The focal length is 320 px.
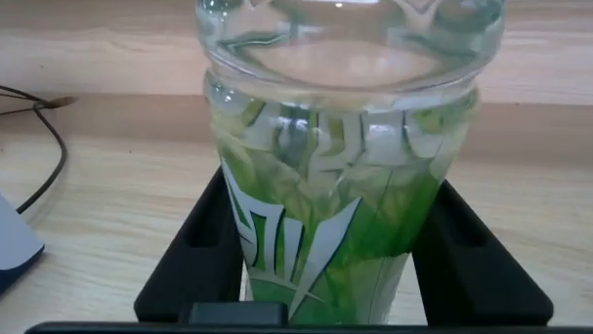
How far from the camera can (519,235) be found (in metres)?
0.22

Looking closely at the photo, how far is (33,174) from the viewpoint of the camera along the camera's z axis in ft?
1.12

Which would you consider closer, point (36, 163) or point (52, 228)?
point (52, 228)

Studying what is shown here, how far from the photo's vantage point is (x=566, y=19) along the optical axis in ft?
1.00

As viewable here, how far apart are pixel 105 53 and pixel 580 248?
0.58 meters

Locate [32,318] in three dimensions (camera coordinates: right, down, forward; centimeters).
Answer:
(-16.3, 9.4, 20.3)

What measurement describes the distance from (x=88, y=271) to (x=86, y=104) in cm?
35.4

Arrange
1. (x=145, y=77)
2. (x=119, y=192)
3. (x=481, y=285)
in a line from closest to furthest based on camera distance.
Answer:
(x=481, y=285) < (x=119, y=192) < (x=145, y=77)

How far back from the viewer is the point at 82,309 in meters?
0.20

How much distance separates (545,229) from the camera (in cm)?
22.5

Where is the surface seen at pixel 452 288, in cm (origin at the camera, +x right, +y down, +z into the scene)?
(3.7, 2.9, 7.6)

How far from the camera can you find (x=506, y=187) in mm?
262

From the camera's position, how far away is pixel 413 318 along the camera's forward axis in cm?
18.3

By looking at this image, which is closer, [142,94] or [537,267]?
[537,267]

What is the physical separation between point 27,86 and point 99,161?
0.34 meters

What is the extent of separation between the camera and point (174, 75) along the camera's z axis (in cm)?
47.1

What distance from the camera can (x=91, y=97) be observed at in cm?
51.2

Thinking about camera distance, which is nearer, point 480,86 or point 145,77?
point 480,86

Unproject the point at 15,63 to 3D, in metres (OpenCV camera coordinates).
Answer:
(-0.455, -0.167, 0.528)

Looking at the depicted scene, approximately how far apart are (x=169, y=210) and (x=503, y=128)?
1.113 ft

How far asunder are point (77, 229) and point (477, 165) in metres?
0.35

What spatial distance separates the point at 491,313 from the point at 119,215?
284 millimetres

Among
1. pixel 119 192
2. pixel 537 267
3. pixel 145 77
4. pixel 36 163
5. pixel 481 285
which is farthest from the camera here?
pixel 145 77
